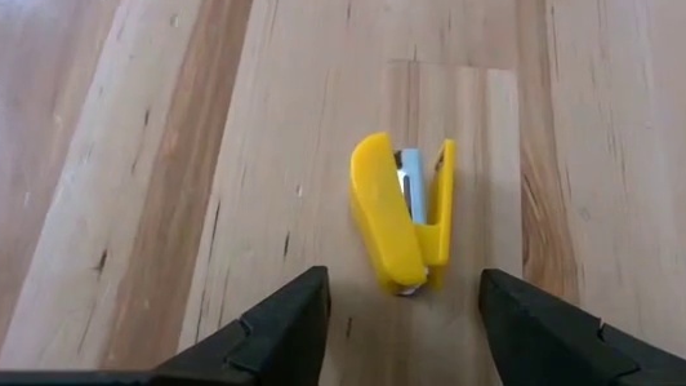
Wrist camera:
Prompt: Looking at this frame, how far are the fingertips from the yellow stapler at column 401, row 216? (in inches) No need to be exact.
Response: 1 in

